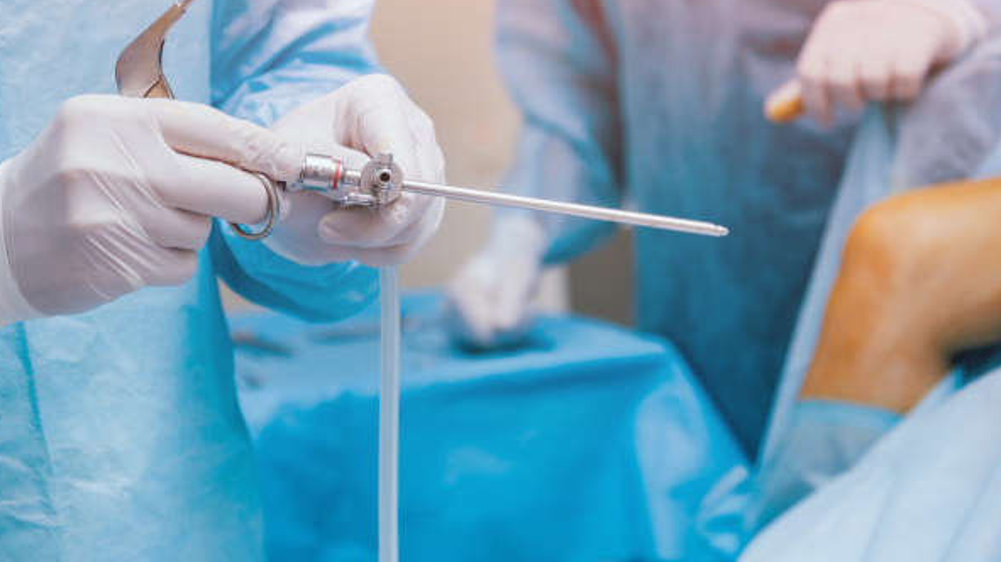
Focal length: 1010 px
The distance from the camera to the metal shaft at x=566, y=207 is 464 millimeters.
distance from the surgical instrument at x=392, y=187 to the metal shaft at x=566, y=207 is roughly 85 millimeters
The depth of the white latex glove at x=92, y=209 is 475 millimeters.
From where the picture was taken, the point at x=148, y=336 is about 610 millimeters away.
The point at x=92, y=462 sits 576 millimeters from the camera.
The distance separating the white latex glove at x=92, y=209 and the point at x=24, y=432 is roughly 161 millimeters.
The distance from the point at x=92, y=462 to the point at x=148, y=336 is 80 millimeters.
The distance between the camera and the surgical instrument at x=392, y=187 comes out to 491 millimeters.
